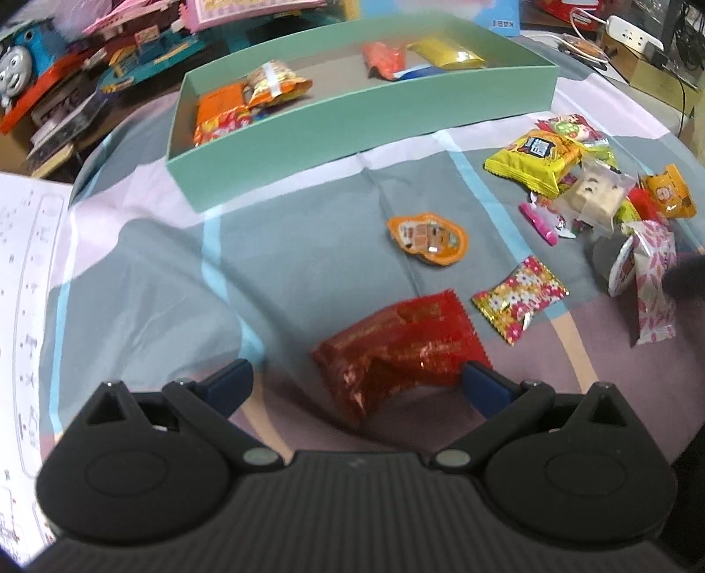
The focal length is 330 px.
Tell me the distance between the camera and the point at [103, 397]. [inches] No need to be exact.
3 inches.
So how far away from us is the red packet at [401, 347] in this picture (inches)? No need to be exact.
6 inches.
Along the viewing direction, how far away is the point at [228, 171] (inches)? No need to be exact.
9 inches.
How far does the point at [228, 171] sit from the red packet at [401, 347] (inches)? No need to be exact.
7 inches.
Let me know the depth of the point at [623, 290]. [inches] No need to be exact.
7 inches.
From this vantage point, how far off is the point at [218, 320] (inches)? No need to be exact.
8 inches.
